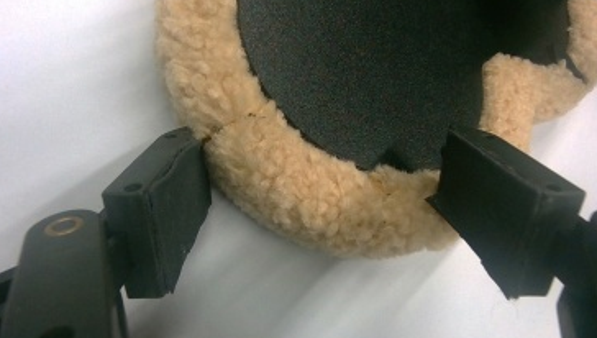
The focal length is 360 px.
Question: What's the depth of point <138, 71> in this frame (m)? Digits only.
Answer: 0.108

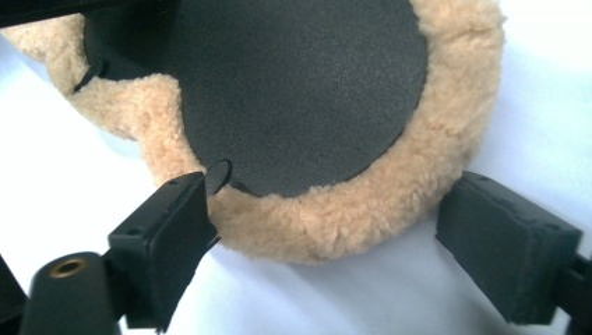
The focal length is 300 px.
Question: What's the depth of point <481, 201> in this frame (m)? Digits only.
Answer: 0.072

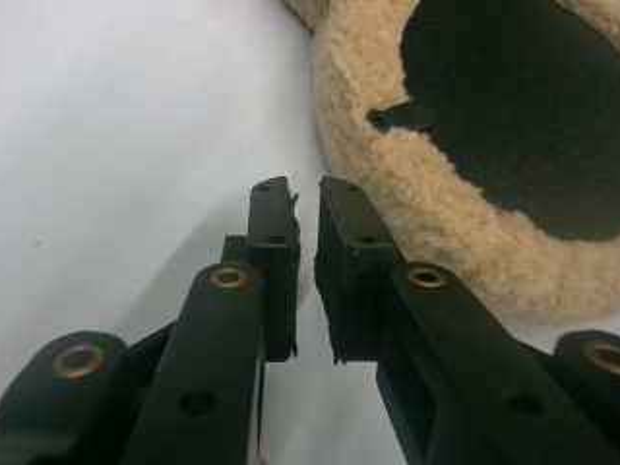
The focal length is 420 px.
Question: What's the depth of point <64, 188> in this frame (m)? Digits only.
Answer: 0.106

